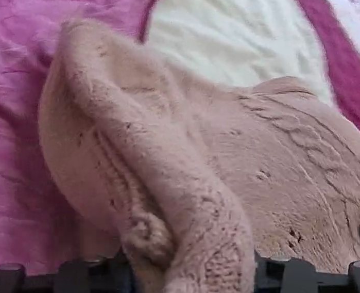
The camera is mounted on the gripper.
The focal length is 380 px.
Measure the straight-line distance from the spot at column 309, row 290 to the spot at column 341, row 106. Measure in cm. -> About 47.2 cm
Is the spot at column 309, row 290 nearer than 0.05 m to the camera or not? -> No
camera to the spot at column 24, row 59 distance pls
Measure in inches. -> About 9.2 in
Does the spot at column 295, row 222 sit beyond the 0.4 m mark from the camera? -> No
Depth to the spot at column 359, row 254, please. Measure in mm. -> About 172 mm
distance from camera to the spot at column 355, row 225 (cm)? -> About 17.8 cm
